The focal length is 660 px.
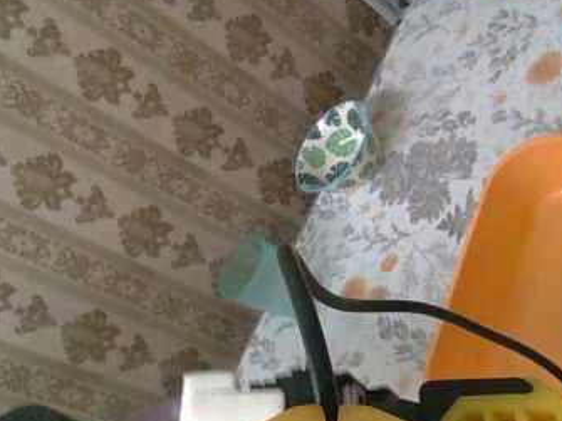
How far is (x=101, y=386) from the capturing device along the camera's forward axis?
2.670 ft

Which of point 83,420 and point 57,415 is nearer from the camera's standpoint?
point 57,415

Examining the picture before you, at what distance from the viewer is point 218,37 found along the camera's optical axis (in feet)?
2.741

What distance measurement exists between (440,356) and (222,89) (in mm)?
480

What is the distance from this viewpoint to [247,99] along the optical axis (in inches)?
34.16

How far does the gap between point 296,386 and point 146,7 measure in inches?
27.29

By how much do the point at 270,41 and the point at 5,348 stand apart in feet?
1.624

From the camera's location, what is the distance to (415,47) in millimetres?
826

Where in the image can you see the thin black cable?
[311,332]

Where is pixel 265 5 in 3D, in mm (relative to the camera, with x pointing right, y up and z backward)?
(-19, 271, -863)

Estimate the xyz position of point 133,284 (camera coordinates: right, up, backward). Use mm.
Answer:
(-180, -90, -819)

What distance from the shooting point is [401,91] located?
0.805 metres

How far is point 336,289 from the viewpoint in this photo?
73.2 centimetres

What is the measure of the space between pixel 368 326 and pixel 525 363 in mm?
193

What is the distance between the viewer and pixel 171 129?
0.820 meters

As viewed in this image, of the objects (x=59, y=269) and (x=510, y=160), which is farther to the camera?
(x=59, y=269)

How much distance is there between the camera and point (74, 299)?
2.577 feet

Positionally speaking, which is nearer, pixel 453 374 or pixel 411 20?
pixel 453 374
